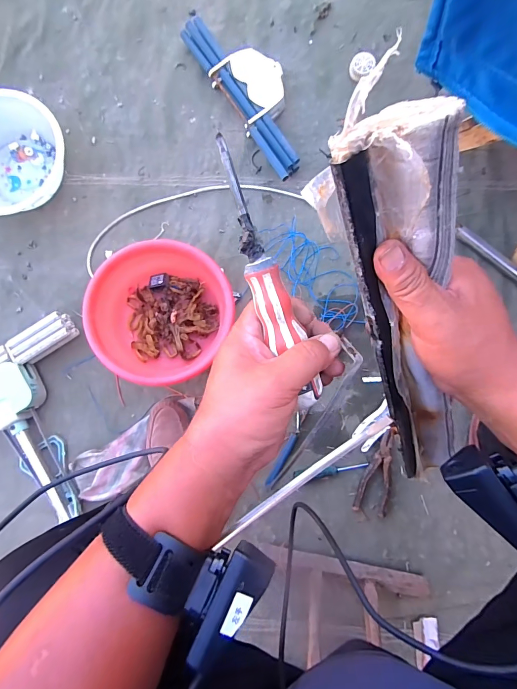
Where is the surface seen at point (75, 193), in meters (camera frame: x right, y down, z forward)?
(-0.388, -0.320, 0.748)

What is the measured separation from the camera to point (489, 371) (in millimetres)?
208

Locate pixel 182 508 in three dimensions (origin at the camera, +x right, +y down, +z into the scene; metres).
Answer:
(-0.047, 0.101, 0.217)

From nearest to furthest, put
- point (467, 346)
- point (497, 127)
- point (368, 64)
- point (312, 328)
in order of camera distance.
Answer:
point (467, 346) < point (312, 328) < point (497, 127) < point (368, 64)

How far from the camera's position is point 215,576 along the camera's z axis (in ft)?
0.753

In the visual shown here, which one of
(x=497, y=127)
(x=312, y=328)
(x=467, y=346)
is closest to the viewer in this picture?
(x=467, y=346)

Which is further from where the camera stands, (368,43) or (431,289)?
(368,43)

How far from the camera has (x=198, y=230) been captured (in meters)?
0.736

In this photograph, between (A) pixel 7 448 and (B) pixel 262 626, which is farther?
(A) pixel 7 448

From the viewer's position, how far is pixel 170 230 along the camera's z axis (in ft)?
2.428

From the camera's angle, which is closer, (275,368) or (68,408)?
(275,368)

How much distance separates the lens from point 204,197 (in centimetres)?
73.8

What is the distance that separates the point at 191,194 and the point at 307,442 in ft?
1.843

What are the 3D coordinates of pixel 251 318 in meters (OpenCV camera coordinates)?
(-0.005, -0.019, 0.263)

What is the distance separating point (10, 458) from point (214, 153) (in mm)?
771

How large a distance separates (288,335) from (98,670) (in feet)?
0.720

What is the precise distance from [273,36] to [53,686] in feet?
3.275

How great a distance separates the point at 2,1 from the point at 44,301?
25.88 inches

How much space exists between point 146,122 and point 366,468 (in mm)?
836

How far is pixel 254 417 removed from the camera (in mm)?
221

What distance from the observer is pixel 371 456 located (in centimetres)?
67.4

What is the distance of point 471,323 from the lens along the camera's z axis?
204 millimetres

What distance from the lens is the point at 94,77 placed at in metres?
0.756
